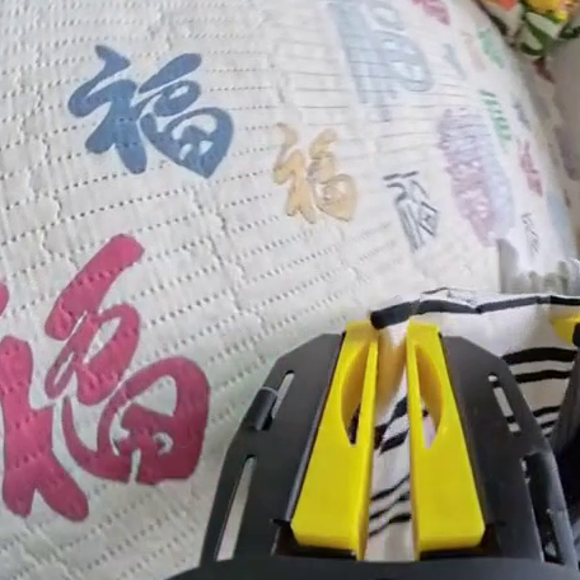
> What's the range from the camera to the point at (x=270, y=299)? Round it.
It's roughly 17 centimetres from the lens.
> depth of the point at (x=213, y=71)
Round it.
Estimated at 17 centimetres.
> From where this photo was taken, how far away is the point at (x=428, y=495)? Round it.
I'd say 6 centimetres.
